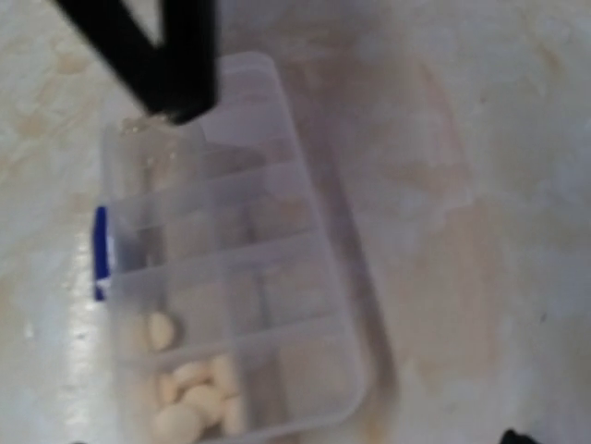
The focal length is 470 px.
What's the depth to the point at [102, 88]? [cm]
19.0 cm
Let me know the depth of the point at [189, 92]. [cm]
10.7 cm
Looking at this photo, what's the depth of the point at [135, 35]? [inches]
4.3 in
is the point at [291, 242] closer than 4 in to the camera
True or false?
false
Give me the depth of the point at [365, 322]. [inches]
5.6 in
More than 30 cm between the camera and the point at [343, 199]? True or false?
false
